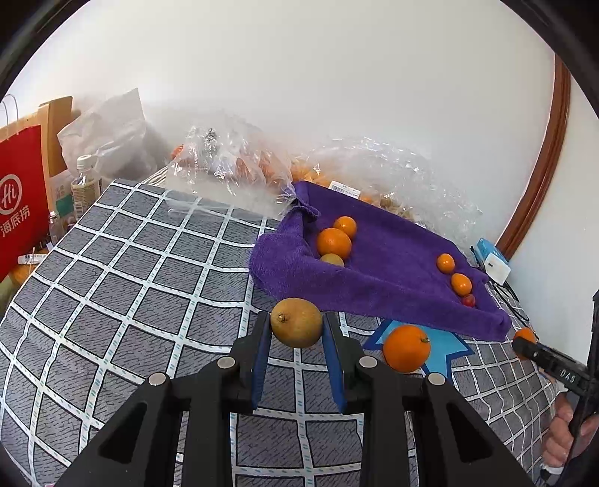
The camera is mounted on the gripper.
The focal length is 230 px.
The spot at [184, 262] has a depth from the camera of nineteen centimetres.
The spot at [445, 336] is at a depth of twenty-two centimetres.
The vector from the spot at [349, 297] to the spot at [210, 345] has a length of twelve centimetres.
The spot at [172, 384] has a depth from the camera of seven centimetres.
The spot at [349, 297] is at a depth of nineteen centimetres.
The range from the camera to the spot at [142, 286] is fifteen centimetres.
